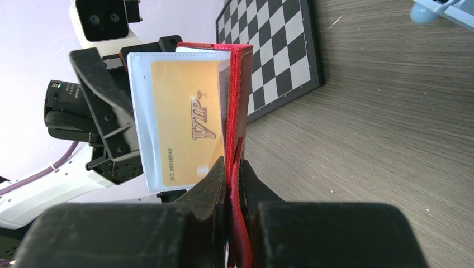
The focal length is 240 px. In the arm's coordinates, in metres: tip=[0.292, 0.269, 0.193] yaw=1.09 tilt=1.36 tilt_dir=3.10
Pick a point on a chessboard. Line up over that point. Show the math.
Chessboard: at (270, 24)
Where the gripper would land: (233, 161)
Gap right in the picture ~ -0.157 m, ignoring height (the point only appears right of the landing spot because of the viewpoint)
Gap up in the picture ~ 0.247 m
Picture right, in the arm's axes = (cos(yaw), sin(yaw)) = (cos(1.09), sin(1.09)) = (0.462, 0.887)
Picture up, in the arm's axes = (-sin(yaw), cos(yaw)) = (-0.887, 0.462)
Move = gap right * picture right + gap up * picture up = -0.157 * (0.462, 0.887) + 0.247 * (-0.887, 0.462) = (-0.292, -0.025) m
New position = tip + move = (0.292, 0.269) + (-0.292, -0.025) = (0.000, 0.244) m
Distance to move = sqrt((-0.292)**2 + (-0.025)**2) = 0.293 m
Lined up before moving (within 0.02 m)? 0.293 >= 0.02, so no
